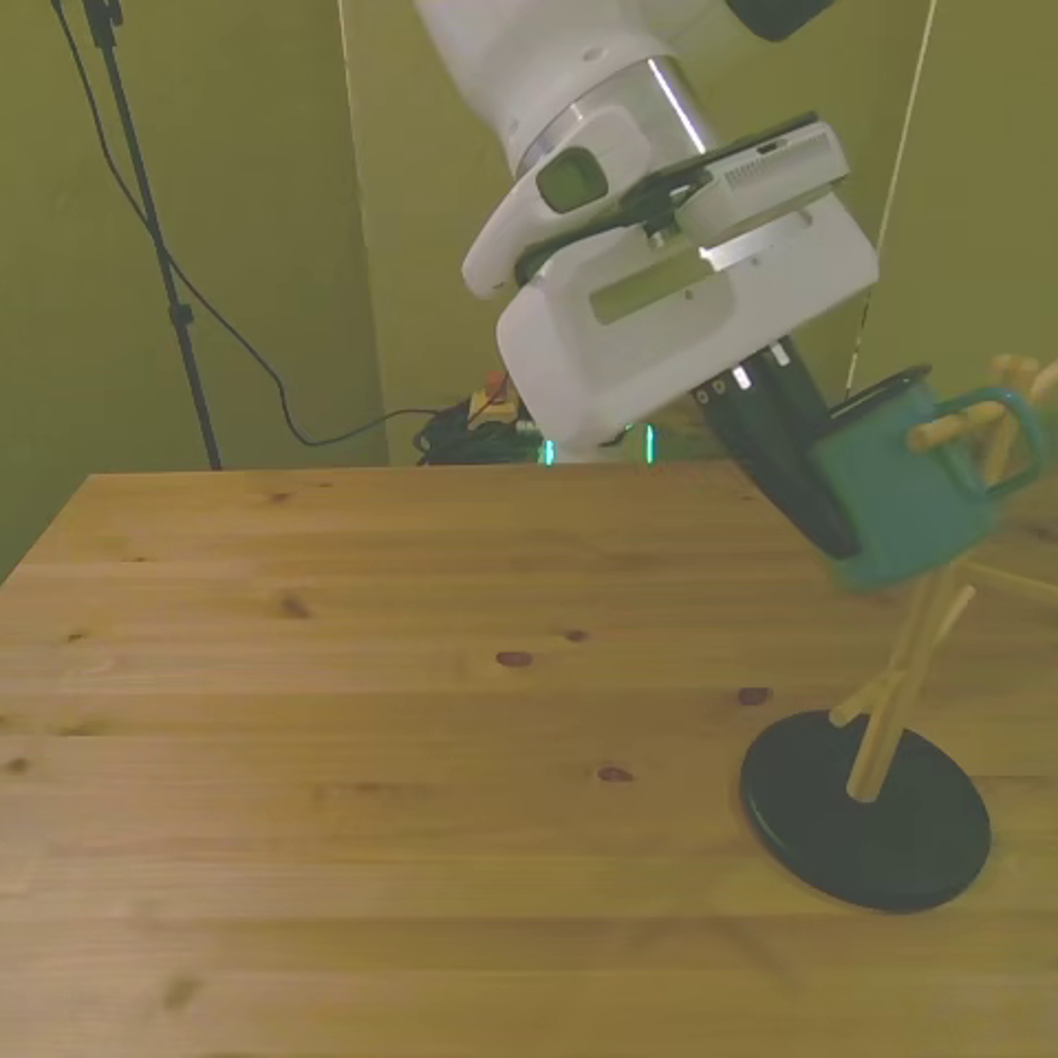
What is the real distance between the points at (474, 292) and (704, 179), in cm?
10.9
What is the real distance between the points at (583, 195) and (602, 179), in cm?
1.2
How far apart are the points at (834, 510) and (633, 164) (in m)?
0.170
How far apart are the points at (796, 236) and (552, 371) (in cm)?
15.3
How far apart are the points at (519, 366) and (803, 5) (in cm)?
22.9
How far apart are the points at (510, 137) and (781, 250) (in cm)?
13.3
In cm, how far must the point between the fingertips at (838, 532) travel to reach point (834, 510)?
1.7
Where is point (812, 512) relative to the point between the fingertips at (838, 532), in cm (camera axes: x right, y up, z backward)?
-1.5, 0.9, 0.8
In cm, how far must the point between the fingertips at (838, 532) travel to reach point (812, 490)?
2.9
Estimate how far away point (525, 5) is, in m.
0.357
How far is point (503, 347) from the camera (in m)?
0.363
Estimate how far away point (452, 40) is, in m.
0.382
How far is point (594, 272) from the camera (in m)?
0.355
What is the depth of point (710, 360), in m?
0.371
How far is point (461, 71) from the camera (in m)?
0.388
